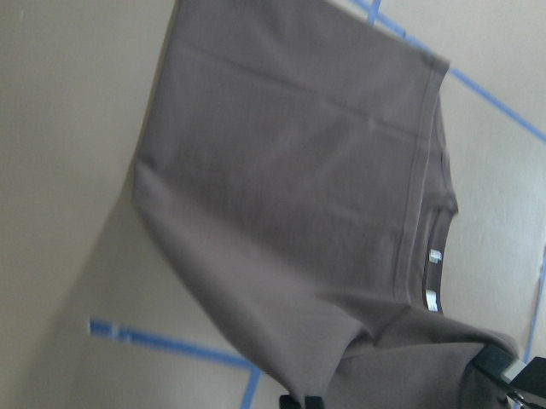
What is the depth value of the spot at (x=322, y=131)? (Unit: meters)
0.422 meters
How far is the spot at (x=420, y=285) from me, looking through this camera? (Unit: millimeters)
472 millimeters
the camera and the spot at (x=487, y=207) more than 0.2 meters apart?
yes
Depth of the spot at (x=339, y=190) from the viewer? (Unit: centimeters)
42.9 centimeters
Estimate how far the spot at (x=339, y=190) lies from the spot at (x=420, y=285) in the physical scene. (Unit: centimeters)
15.8 centimeters
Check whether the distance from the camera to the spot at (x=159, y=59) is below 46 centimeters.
yes
